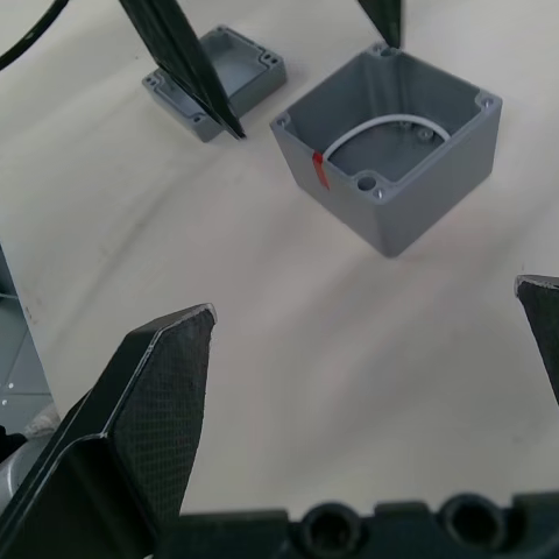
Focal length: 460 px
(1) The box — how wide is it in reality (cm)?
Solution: 8.2
